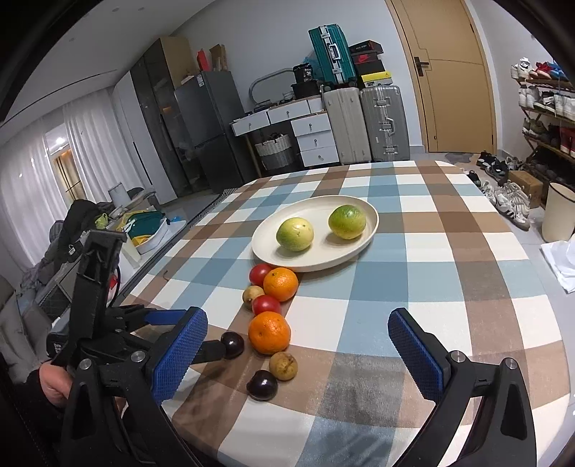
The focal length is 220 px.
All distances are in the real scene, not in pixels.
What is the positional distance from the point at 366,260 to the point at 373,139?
6.482 ft

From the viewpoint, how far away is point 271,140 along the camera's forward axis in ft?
7.233

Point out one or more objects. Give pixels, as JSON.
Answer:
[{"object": "shoe rack", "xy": [546, 119]}]

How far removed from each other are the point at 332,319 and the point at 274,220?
0.852 ft

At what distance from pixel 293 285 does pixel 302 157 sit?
2.237 m

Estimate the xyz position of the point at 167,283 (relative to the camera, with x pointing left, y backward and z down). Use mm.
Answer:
(274, -402, 73)

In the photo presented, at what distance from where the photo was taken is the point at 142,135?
8.630 feet

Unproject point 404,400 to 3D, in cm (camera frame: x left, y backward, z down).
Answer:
(-9.4, -14.3, 13.4)

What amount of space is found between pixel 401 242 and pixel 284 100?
8.041 ft

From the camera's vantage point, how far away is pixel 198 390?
0.645ft

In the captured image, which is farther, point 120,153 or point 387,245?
point 120,153

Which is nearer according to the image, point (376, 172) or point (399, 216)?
point (399, 216)

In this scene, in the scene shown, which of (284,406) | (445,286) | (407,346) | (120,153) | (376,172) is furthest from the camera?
(120,153)

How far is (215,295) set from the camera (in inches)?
13.06

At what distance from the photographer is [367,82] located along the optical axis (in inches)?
62.99

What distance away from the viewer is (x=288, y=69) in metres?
1.960

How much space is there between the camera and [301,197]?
1.863ft

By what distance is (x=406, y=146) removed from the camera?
69.55 inches
